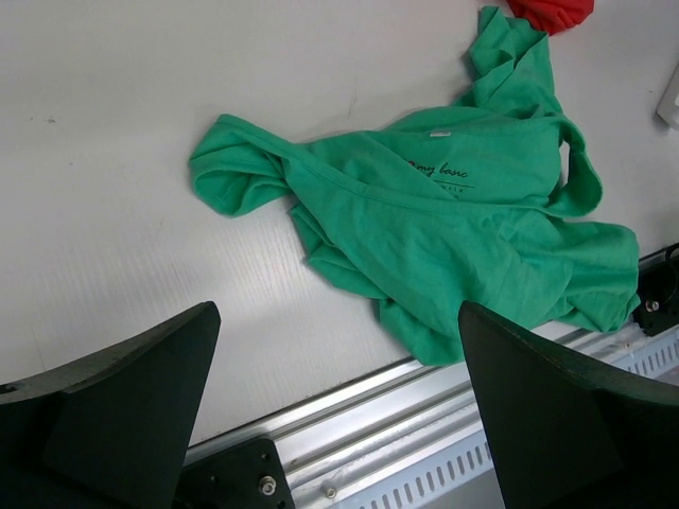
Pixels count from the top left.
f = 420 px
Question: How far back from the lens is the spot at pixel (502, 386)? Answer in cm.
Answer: ~11.0 centimeters

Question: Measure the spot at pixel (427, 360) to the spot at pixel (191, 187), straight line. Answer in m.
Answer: ~0.243 meters

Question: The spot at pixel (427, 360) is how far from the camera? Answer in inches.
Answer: ~14.1 inches

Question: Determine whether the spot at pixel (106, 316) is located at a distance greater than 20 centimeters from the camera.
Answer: yep

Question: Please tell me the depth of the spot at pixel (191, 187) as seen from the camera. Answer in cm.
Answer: ~33.0 centimeters

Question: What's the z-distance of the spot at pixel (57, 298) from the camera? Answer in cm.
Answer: ~29.9 centimeters

